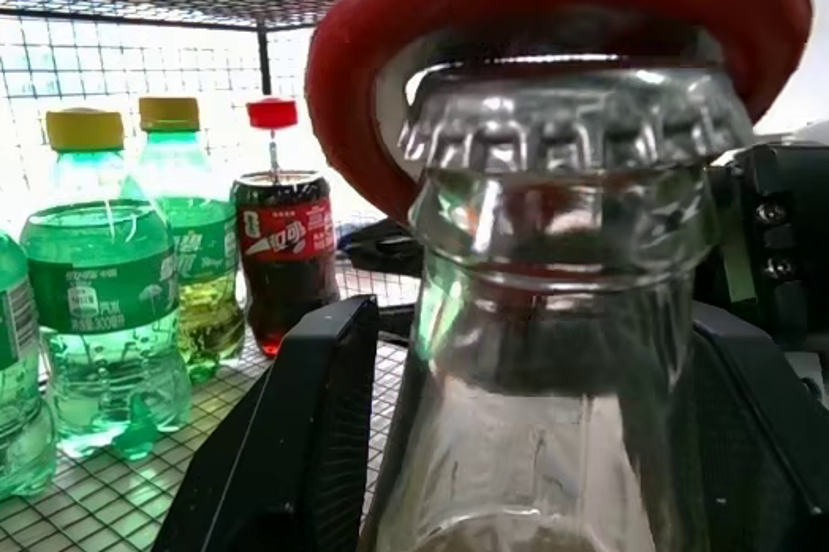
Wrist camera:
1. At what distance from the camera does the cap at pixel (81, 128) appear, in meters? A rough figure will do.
I'd say 0.27m.
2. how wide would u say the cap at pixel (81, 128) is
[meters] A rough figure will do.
Around 0.02m, I'd say.
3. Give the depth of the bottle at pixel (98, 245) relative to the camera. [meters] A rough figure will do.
0.27m, roughly.
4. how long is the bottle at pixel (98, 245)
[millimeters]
Maybe 164mm.
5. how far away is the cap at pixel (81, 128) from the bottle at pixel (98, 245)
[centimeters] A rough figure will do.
That's roughly 5cm.
